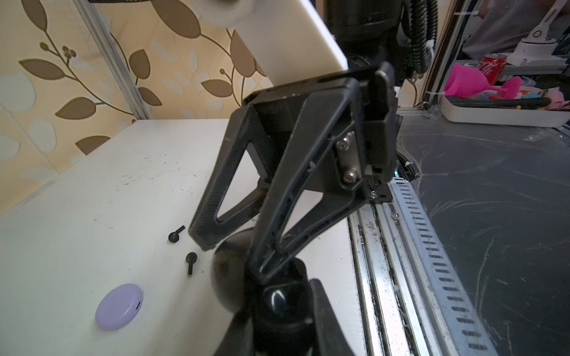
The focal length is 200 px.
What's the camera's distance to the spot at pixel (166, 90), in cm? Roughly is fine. 73 centimeters.
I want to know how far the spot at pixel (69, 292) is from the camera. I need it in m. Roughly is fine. 0.29 meters.
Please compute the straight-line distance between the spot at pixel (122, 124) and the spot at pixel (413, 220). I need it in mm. 911 millimeters.
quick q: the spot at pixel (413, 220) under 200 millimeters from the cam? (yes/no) No.
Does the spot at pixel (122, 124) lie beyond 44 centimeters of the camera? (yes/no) Yes.
